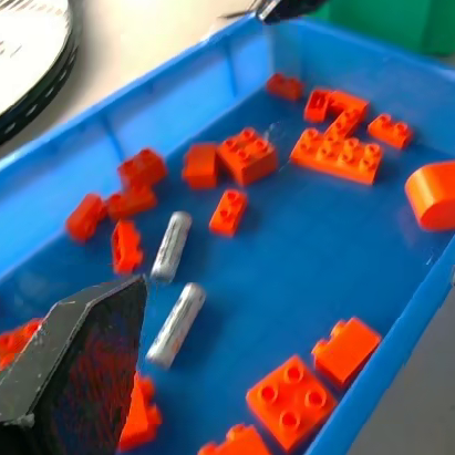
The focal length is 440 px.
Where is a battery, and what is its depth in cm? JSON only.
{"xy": [169, 339], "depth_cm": 21.3}
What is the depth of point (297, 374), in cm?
19.3
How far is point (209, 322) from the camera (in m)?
0.227
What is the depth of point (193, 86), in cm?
28.8
